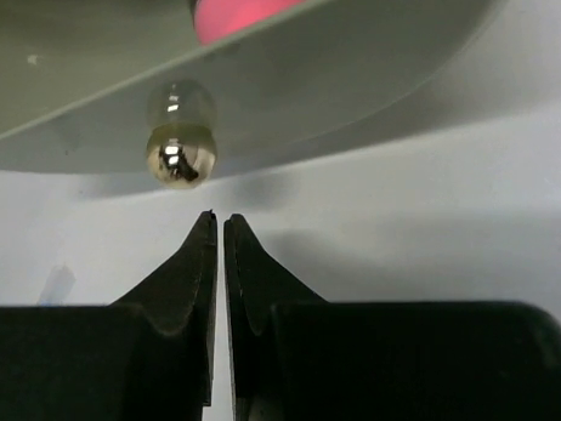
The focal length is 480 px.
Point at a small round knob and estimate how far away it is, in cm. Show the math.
Location: (181, 149)
Edge pixels: (147, 155), (215, 155)
Size in the image = 215 - 147 = 68 px
Actual size ≈ 2.1 cm
Depth = focal length · actual size / size in the image = 480 · 2.1 / 68 = 14.8 cm
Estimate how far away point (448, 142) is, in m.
0.16
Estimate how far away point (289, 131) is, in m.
0.16
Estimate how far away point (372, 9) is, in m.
0.09
